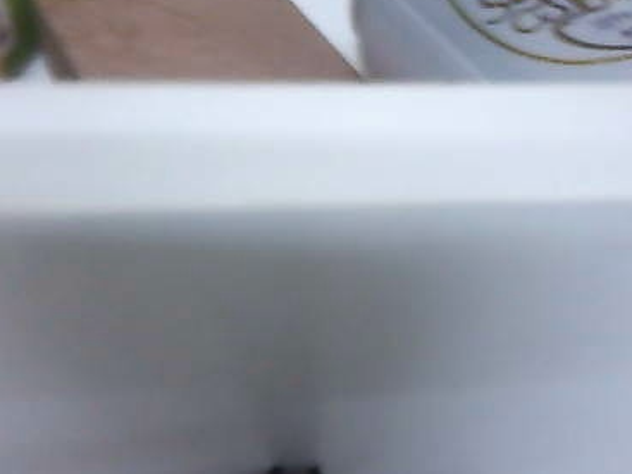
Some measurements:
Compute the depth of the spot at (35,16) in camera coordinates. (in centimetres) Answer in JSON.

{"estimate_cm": 27.6}

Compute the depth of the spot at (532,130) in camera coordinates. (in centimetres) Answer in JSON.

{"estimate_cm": 7.9}

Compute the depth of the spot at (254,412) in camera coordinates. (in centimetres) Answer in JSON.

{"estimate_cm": 9.4}

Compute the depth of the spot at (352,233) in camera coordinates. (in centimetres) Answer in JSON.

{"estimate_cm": 7.5}

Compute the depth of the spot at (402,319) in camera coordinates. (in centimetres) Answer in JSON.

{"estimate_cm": 8.5}

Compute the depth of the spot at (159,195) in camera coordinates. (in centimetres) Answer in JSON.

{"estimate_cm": 7.1}

